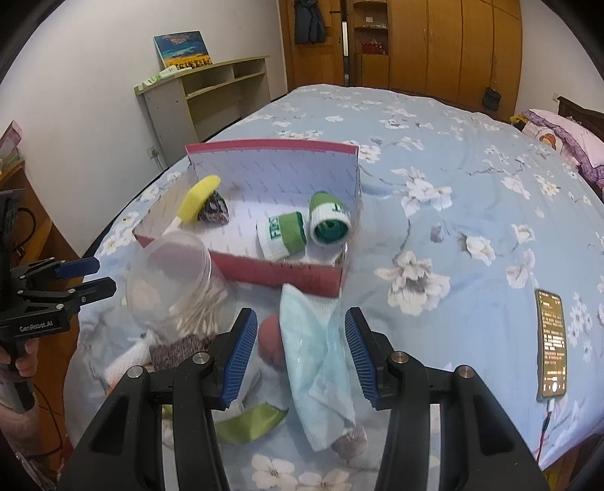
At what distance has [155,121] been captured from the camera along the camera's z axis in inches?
43.39

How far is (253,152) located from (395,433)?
34.1cm

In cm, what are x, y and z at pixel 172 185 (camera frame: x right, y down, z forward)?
(-20.6, -10.8, 31.4)

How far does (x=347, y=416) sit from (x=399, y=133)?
62.7 centimetres

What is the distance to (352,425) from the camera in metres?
0.134

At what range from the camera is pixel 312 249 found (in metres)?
0.270

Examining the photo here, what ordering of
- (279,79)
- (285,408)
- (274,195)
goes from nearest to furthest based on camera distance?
(285,408) < (274,195) < (279,79)

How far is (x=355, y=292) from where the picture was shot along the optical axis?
22.9 cm

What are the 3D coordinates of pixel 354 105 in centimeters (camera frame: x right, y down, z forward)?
(19.6, -56.3, 73.4)

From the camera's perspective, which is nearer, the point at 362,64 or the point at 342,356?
the point at 342,356

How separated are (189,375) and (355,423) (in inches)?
5.94

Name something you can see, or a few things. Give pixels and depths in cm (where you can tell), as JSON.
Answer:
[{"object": "red ball", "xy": [270, 338], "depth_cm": 18.1}, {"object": "dark patterned pouch", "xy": [215, 209], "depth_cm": 29.6}, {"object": "light blue cloth", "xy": [321, 351], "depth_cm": 15.5}, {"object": "phone", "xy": [552, 359]}, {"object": "yellow sponge", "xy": [198, 198], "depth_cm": 27.8}, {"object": "red-edged cardboard box", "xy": [286, 272], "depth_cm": 21.0}]

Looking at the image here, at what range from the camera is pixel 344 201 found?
12.85 inches

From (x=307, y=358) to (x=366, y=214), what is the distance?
0.216 meters

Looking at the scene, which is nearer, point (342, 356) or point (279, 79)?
point (342, 356)

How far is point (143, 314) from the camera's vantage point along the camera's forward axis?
151 mm

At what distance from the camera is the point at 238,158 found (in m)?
0.321

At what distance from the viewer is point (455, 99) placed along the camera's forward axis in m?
1.752
